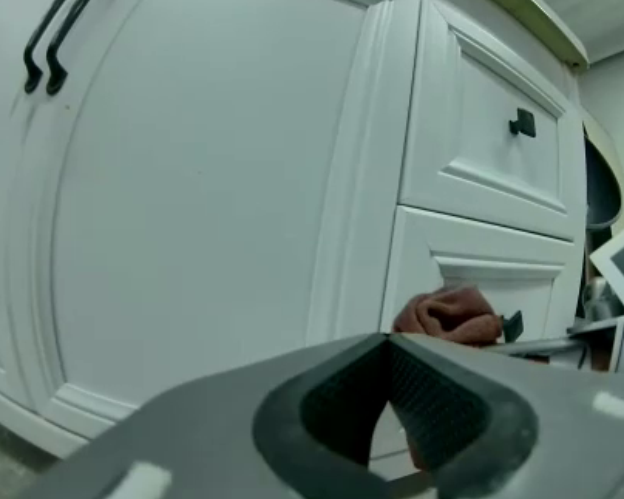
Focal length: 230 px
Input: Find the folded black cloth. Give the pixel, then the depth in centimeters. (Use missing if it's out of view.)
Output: missing
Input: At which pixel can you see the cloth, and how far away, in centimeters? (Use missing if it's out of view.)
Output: (445,312), 13.0 cm
